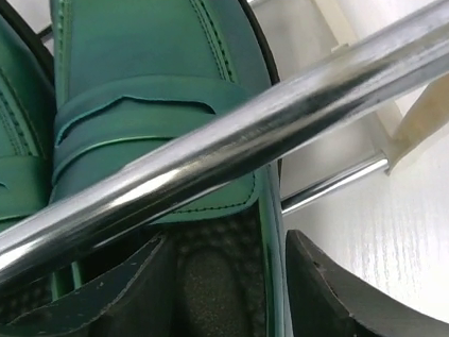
- the glossy dark green loafer located at 161,51 side relative to gripper (left/right): Left
- the glossy dark green loafer located at 161,51 ahead of fingertips along the gripper's pointing direction: 6 centimetres
